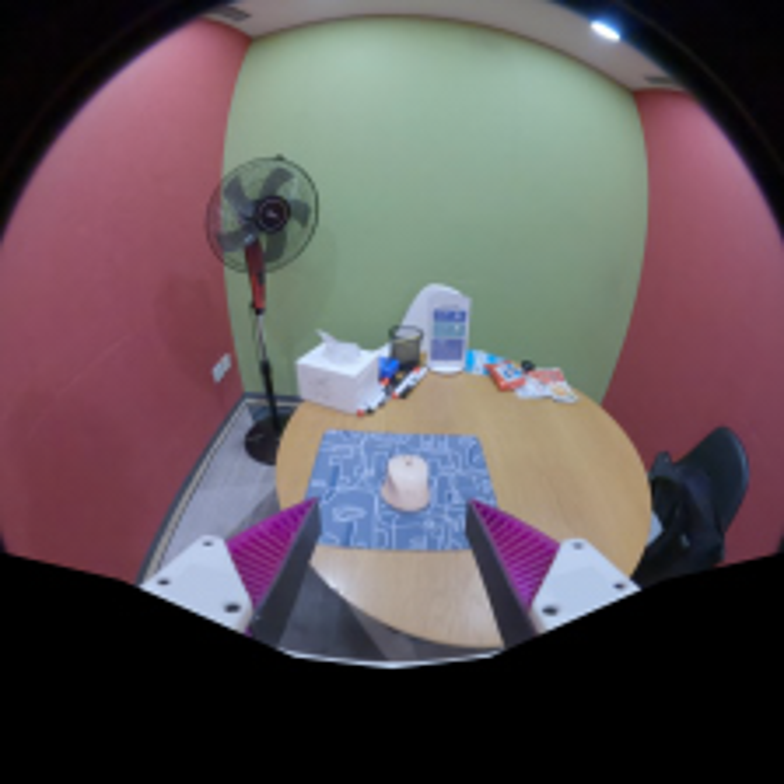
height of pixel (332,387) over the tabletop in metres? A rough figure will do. 0.05 m
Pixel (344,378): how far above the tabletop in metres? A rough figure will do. 0.08 m
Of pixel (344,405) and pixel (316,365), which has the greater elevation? pixel (316,365)
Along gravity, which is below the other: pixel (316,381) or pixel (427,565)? pixel (427,565)
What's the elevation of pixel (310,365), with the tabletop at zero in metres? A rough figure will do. 0.09 m
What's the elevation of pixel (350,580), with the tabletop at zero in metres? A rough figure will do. 0.00 m
